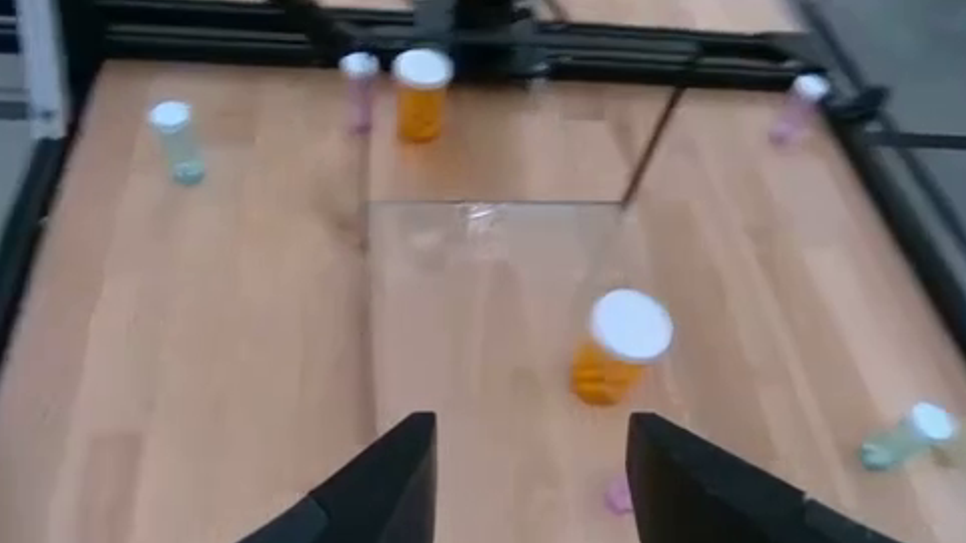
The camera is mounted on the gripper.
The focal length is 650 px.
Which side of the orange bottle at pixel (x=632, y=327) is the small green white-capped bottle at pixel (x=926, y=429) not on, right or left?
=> left
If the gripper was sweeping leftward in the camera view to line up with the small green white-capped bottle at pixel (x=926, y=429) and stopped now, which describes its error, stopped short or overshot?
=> overshot
